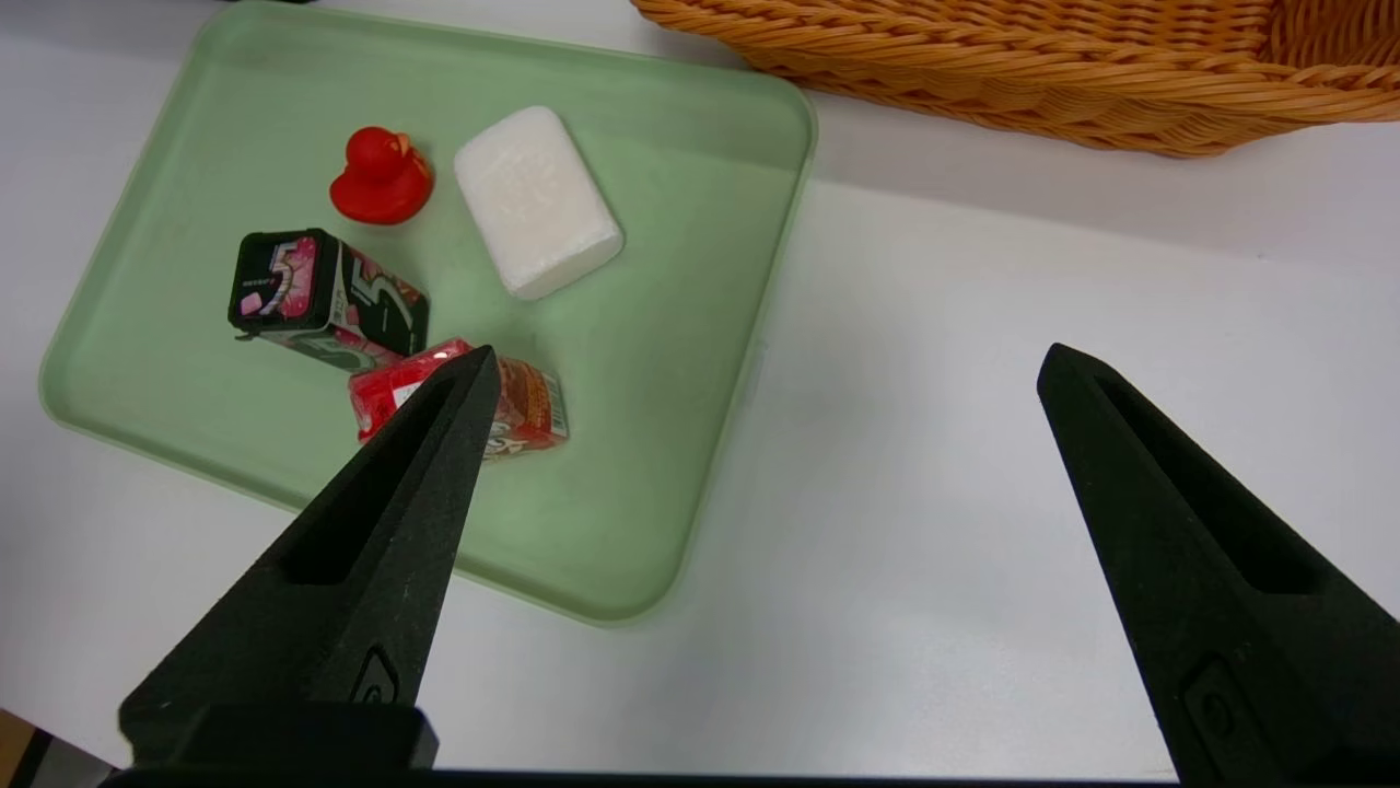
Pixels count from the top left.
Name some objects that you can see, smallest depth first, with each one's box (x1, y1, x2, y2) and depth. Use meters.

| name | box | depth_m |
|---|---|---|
| brown wicker basket | [632, 0, 1400, 157] | 0.231 |
| red snack box | [348, 338, 569, 460] | 0.289 |
| white soap bar | [454, 106, 623, 300] | 0.332 |
| green tray | [40, 0, 816, 624] | 0.352 |
| red rubber duck | [329, 127, 434, 225] | 0.355 |

